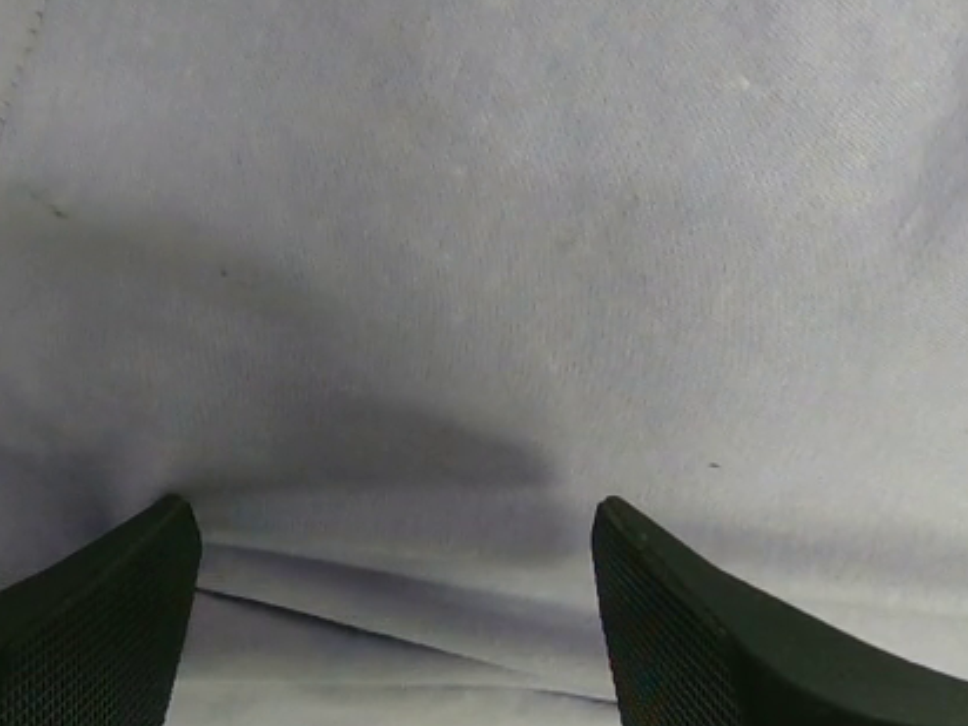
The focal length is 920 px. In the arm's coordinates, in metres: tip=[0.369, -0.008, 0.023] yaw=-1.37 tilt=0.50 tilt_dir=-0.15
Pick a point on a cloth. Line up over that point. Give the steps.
Cloth: at (386, 191)
Where the gripper would land: (381, 496)
Error right in the picture: about 0.002 m
Error up in the picture: about 0.051 m
Picture right, in the arm's axes = (cos(yaw), sin(yaw)) = (cos(-1.37), sin(-1.37)) = (0.199, -0.980)
Picture up, in the arm's axes = (-sin(yaw), cos(yaw)) = (0.980, 0.199)
Move = error right * picture right + error up * picture up = 0.002 * (0.199, -0.980) + 0.051 * (0.980, 0.199) = (0.050, 0.008) m
Target = tip + move = (0.369, -0.008) + (0.050, 0.008) = (0.419, 0.000) m
Distance to move = sqrt(0.050^2 + 0.008^2) = 0.051 m
Lined up to begin with (within 0.02 m)? 0.051 >= 0.02, so no
